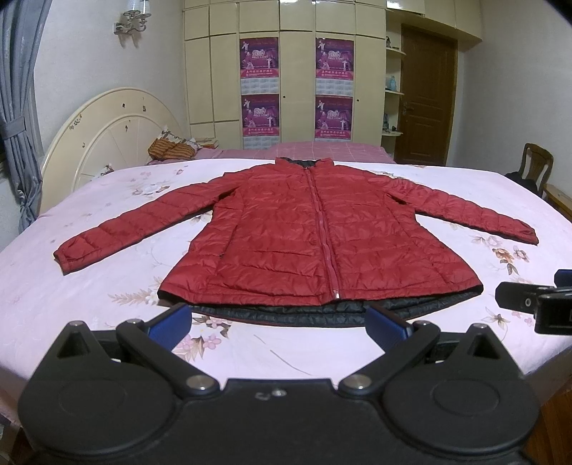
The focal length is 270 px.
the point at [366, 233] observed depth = 47.2 centimeters
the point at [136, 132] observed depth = 158.7 centimeters
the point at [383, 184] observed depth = 69.4 centimeters
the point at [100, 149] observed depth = 123.6 centimeters
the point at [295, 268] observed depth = 38.3 centimeters
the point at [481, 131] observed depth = 224.8 centimeters
